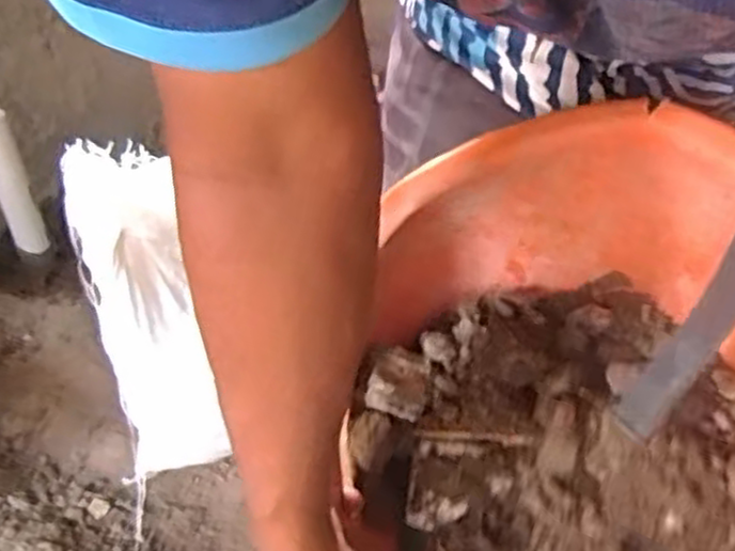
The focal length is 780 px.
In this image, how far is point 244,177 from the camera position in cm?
31.3

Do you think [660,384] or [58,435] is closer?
[660,384]

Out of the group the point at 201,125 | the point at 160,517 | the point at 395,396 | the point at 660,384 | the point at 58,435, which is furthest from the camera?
the point at 58,435

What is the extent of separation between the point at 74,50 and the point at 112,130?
0.595 feet

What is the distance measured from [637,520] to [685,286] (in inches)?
6.59

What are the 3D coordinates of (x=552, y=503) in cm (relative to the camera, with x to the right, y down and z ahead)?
(12.1, 15.2, 54.7)

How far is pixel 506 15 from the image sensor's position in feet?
1.044

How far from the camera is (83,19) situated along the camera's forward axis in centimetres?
26.3

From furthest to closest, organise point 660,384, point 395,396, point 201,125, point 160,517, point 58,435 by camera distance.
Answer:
point 58,435 > point 160,517 > point 395,396 > point 660,384 > point 201,125

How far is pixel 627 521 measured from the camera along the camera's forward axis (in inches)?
21.56

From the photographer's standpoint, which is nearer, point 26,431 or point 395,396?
point 395,396

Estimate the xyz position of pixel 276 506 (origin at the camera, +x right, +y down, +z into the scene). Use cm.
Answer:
(-5.0, 12.1, 41.4)

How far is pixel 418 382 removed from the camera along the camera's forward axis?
56.7 centimetres

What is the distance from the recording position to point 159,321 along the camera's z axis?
0.953 meters

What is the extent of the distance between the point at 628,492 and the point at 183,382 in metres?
0.641

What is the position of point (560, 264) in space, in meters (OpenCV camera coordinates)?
(0.141, -0.010, 0.605)

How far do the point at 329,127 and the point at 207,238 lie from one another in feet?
0.233

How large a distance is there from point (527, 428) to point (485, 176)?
0.565ft

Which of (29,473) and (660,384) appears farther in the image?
(29,473)

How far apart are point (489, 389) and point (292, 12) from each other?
14.40 inches

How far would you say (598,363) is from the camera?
1.893ft

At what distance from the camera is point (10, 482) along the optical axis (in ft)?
3.441

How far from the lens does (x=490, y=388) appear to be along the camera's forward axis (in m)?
0.557
